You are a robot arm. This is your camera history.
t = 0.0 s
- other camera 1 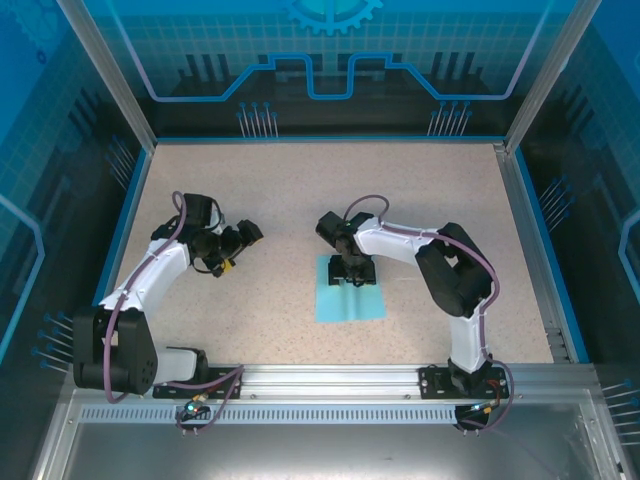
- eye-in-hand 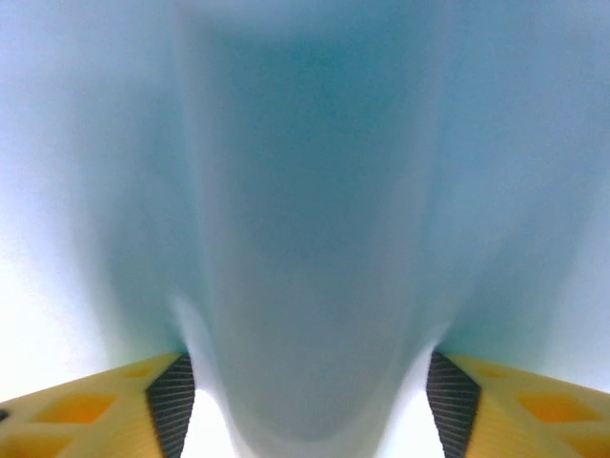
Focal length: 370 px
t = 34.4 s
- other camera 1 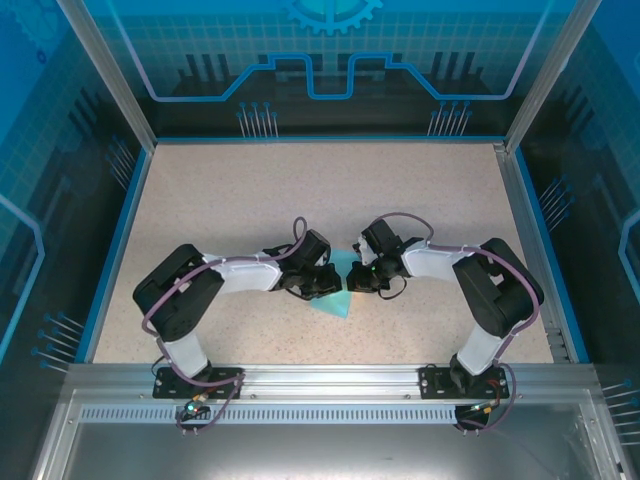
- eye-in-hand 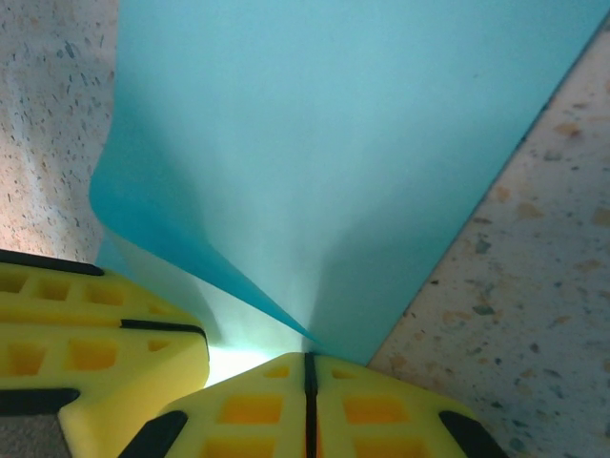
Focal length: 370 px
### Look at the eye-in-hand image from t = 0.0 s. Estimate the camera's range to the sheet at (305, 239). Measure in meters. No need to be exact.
About 0.08m

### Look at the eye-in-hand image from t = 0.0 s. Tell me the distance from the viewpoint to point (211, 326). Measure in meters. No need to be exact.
About 0.09m

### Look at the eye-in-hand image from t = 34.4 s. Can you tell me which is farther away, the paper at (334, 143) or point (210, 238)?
Point (210, 238)

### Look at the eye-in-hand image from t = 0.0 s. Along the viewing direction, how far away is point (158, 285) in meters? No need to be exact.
About 0.08m

